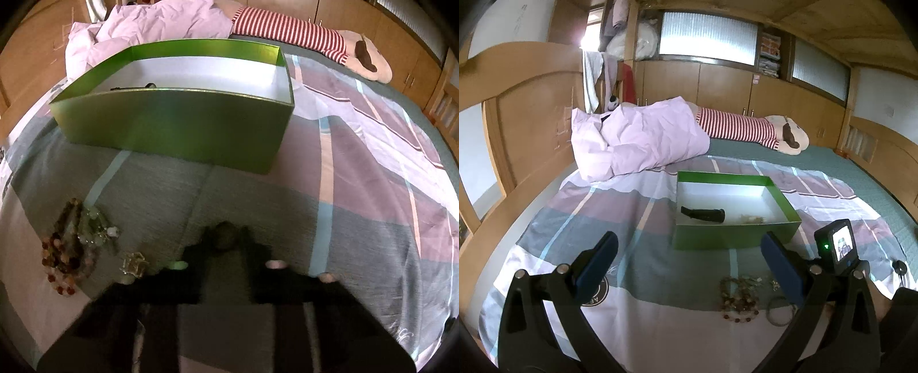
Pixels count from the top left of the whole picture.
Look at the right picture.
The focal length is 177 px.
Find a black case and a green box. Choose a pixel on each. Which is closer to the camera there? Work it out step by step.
Black case: at (703, 214), depth ≈ 40.6 cm
Green box: at (734, 234), depth ≈ 31.9 cm
Depths: 31.9 < 40.6
Closer: green box
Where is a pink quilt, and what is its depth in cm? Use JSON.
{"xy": [637, 140], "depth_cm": 57.4}
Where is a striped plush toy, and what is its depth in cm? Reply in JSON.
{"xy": [745, 127], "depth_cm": 99.7}
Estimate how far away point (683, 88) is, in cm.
109.3
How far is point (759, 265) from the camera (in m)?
0.308
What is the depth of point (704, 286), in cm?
26.8
